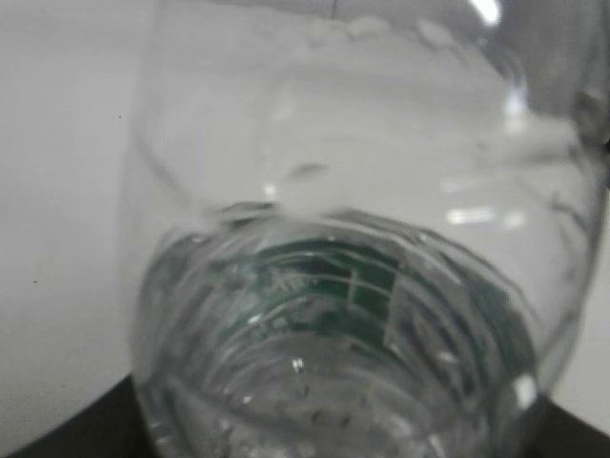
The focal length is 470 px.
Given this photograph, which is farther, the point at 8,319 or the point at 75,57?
the point at 75,57

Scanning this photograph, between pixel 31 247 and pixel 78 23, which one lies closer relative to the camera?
pixel 31 247

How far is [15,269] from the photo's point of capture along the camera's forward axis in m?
0.19

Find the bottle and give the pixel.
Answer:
(361, 286)

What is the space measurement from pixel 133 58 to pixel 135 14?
0.11 metres

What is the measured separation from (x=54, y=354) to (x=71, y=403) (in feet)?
0.07

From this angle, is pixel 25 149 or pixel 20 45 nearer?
pixel 25 149

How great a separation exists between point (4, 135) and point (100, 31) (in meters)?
0.20

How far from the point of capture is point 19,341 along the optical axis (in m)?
0.16

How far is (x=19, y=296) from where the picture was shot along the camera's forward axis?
179 mm

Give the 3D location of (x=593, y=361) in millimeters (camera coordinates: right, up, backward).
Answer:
(123, -63, -201)

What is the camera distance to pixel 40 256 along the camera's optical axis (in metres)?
0.20

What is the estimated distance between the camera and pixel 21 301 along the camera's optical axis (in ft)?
0.58

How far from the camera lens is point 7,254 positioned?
195 millimetres

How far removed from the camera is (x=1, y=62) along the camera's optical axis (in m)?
0.34

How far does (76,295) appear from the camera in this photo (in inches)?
7.23

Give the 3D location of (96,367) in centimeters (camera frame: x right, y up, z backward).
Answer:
(-7.1, -5.2, -16.1)

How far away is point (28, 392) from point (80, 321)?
3.0cm
